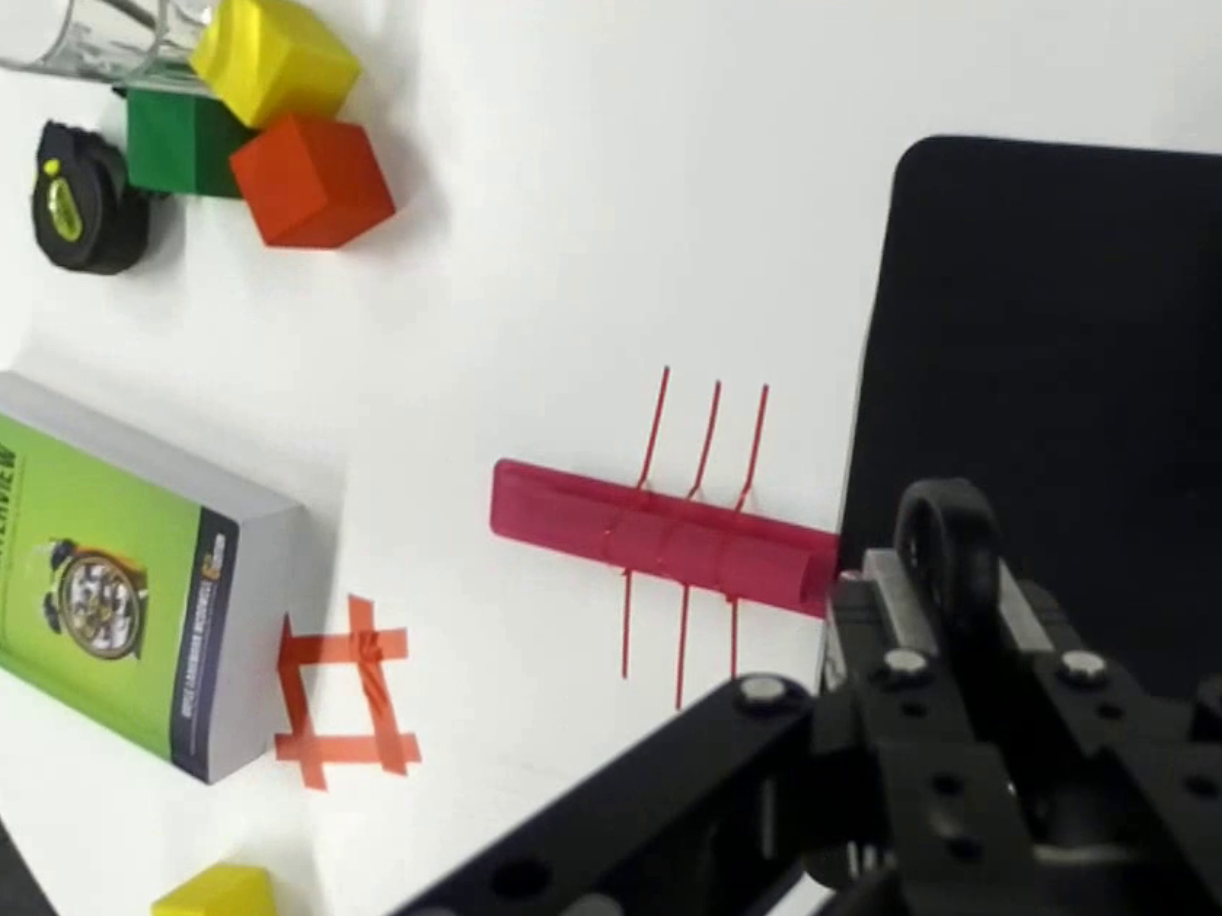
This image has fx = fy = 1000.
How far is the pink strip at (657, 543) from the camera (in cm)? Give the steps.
True size ≈ 4.1 cm
Opposite edges: (651, 573), (668, 497)
Apparent size = √((668 - 651)² + (573 - 497)²) = 78 px
Distance from the camera = focal length · true size / apparent size = 1000 · 4.1 / 78 = 52.6 cm
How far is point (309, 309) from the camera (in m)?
0.564
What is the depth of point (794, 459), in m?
0.481
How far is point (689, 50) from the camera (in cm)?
46.1
